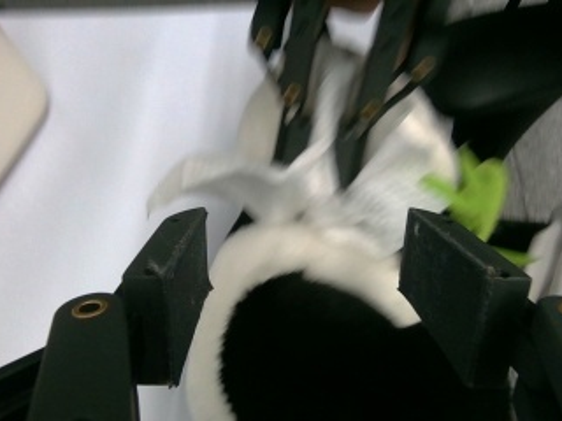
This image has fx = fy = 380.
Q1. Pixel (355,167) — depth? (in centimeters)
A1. approx. 15.1 cm

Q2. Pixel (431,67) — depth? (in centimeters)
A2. approx. 13.7 cm

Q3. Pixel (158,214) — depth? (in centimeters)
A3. approx. 28.7 cm

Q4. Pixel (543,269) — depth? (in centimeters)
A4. approx. 33.3 cm

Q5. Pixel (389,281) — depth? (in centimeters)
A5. approx. 15.5 cm

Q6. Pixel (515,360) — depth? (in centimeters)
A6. approx. 7.2 cm

